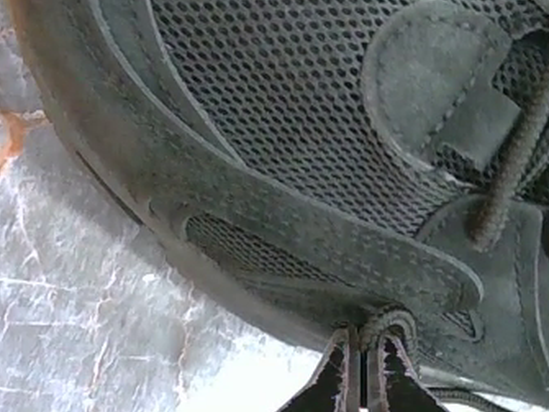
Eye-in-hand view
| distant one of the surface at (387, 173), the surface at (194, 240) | The surface at (194, 240). |
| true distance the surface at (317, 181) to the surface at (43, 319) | 9 cm. |
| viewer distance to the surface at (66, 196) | 16 cm. |
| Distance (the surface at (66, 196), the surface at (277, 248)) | 6 cm. |
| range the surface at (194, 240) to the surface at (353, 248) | 3 cm. |
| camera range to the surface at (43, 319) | 16 cm. |
